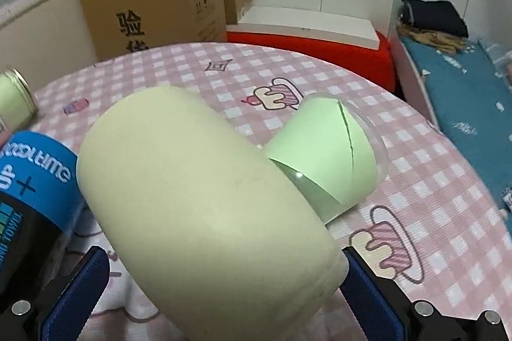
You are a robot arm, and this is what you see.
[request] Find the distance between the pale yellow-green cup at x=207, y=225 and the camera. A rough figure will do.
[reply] roughly 8 cm
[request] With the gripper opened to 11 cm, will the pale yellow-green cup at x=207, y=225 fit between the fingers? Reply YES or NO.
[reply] YES
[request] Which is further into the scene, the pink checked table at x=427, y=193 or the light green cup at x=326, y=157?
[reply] the pink checked table
